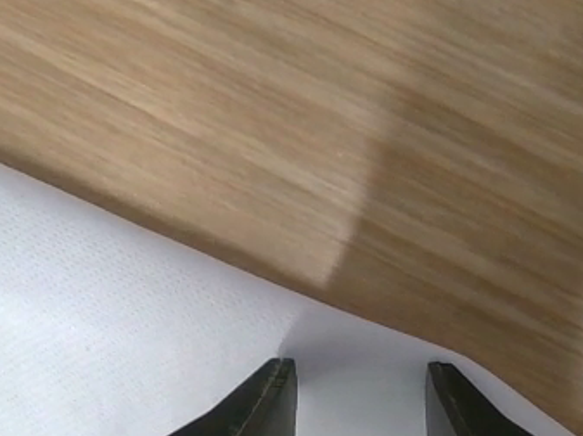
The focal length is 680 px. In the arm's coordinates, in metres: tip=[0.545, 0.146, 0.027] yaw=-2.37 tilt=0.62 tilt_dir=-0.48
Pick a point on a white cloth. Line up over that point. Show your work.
White cloth: at (7, 329)
Where the gripper would land: (362, 366)
Error right in the image ≈ -0.092 m
Error up in the image ≈ 0.002 m
Image right, in the arm's axes = (cos(yaw), sin(yaw)) = (cos(-2.37), sin(-2.37)) = (-0.717, -0.697)
Image up, in the arm's axes = (-sin(yaw), cos(yaw)) = (0.697, -0.717)
Move = error right × image right + error up × image up = -0.092 × (-0.717, -0.697) + 0.002 × (0.697, -0.717) = (0.067, 0.063) m
Target = tip + move = (0.545, 0.146) + (0.067, 0.063) = (0.612, 0.209) m
Distance to move = √(0.067² + 0.063²) = 0.092 m
Lined up already (within 0.02 m)? 0.092 ≥ 0.02, so no
